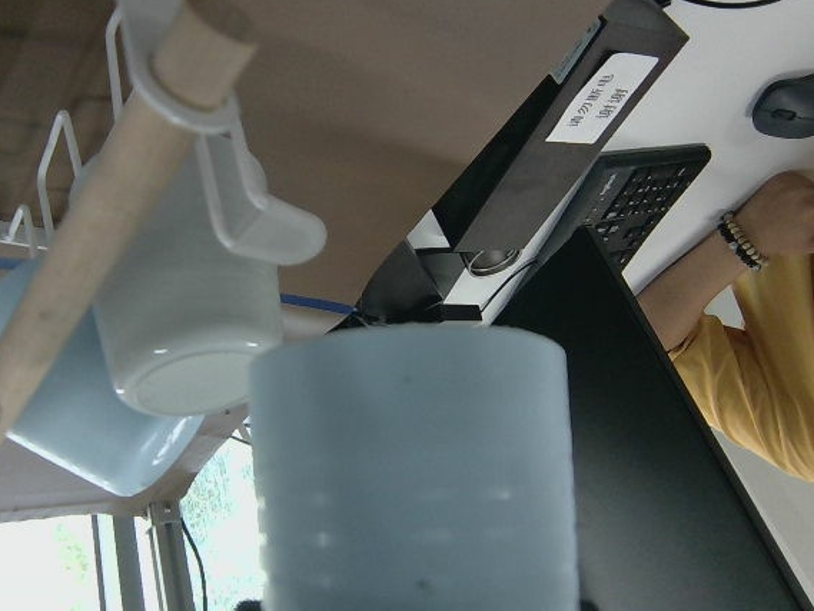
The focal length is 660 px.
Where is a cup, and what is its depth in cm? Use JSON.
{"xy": [415, 442], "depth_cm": 11.1}
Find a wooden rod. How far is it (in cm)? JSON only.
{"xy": [145, 149], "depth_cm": 11.7}
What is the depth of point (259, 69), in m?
0.323
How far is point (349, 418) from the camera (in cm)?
11.4
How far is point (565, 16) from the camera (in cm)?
35.7
